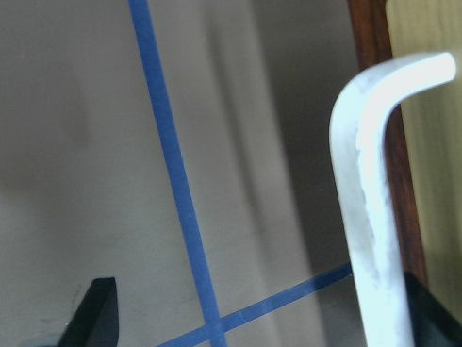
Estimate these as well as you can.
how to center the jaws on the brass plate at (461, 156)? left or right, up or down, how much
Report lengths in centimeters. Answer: Approximately 6.5 centimeters to the right and 5.1 centimeters up.
